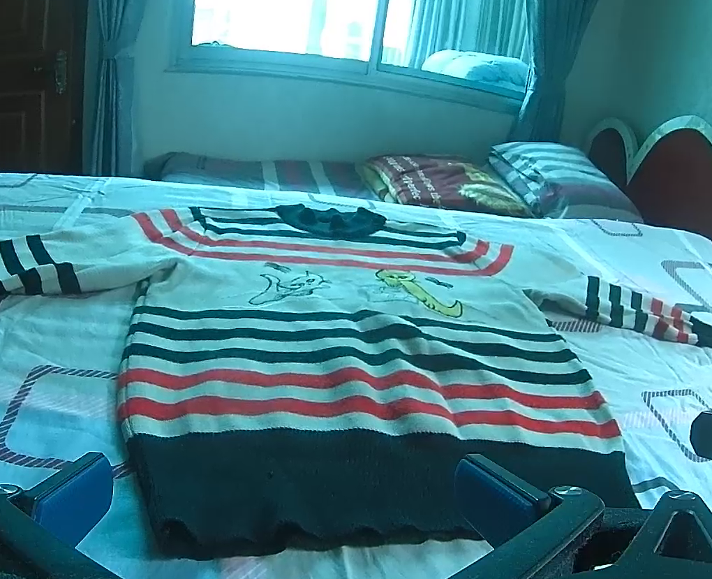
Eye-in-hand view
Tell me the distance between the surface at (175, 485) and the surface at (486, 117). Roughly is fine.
240 cm.
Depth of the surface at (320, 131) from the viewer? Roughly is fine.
221 cm.
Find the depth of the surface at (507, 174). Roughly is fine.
209 cm.
